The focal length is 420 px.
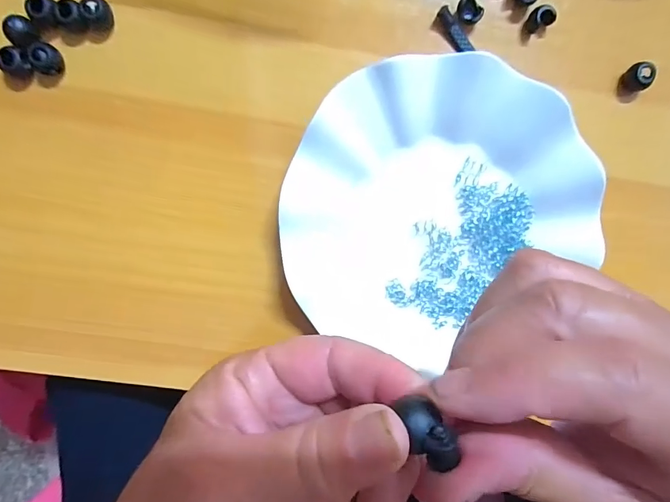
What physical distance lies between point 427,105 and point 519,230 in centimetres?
9.2

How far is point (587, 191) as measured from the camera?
0.236 m

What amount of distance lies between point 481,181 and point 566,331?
0.165 metres

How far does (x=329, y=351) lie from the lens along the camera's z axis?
0.137 meters

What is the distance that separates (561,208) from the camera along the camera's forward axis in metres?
0.243

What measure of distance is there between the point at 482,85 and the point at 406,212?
0.267ft

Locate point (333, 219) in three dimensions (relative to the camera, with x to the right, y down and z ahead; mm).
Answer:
(0, -18, 248)

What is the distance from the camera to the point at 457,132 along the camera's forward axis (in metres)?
0.248

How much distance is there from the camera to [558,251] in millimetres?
245

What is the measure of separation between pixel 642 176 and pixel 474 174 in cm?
14.9

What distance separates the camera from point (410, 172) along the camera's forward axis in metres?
0.254

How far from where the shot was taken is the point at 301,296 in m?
0.240

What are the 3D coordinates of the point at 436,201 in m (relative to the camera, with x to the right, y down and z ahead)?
(0.063, -0.030, 0.256)

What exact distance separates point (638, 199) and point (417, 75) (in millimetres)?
200

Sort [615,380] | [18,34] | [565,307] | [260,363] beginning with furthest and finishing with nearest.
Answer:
[18,34] > [260,363] > [565,307] > [615,380]

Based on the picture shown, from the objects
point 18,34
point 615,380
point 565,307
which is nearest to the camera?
point 615,380

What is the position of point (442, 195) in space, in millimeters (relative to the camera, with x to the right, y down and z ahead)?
(67, -34, 256)

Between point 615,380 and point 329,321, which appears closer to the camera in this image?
point 615,380

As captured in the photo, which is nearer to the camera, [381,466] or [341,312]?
[381,466]

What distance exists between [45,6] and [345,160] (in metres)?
0.178

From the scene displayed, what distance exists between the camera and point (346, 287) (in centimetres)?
25.2

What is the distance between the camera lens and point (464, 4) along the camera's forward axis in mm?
244

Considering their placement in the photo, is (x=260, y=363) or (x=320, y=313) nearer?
(x=260, y=363)
